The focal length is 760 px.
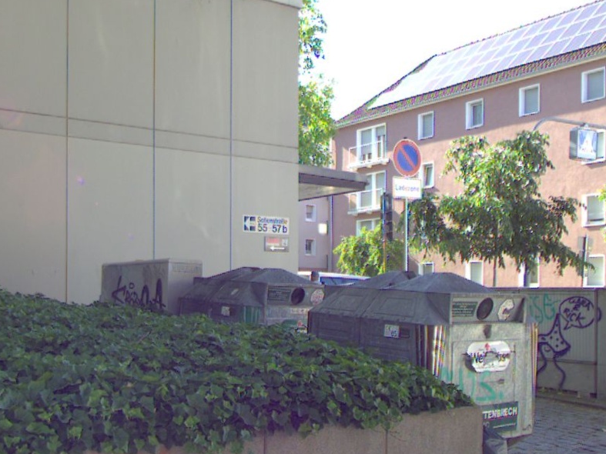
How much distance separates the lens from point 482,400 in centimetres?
657

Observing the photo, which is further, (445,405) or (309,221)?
(309,221)

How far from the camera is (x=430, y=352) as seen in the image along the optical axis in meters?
6.24

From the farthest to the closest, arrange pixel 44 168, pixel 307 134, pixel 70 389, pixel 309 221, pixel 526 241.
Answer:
1. pixel 309 221
2. pixel 307 134
3. pixel 526 241
4. pixel 44 168
5. pixel 70 389

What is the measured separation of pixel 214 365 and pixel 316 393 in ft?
2.27

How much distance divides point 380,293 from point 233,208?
26.8 feet

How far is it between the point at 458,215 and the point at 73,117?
9938 millimetres

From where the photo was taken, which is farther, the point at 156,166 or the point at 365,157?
the point at 365,157

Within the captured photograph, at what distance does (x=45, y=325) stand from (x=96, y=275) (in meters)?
5.08

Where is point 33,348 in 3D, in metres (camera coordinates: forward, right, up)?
(4.80, -1.78, -0.77)

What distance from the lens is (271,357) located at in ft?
16.2

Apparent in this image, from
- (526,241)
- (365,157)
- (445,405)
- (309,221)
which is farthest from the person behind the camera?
(309,221)

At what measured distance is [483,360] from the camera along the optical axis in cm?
662

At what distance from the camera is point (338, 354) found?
17.7ft

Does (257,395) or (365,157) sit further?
(365,157)

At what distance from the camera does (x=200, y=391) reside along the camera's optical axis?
13.6 feet

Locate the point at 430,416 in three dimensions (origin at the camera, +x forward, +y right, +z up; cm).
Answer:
(537, 87, -127)

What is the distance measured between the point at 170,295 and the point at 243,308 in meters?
1.60

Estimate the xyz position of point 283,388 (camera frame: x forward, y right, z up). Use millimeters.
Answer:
(4637, -122, -958)

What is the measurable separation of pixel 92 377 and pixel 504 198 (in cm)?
1646

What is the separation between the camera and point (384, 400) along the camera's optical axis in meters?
5.08

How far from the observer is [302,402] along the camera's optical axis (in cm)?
464

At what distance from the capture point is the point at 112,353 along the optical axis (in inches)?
188
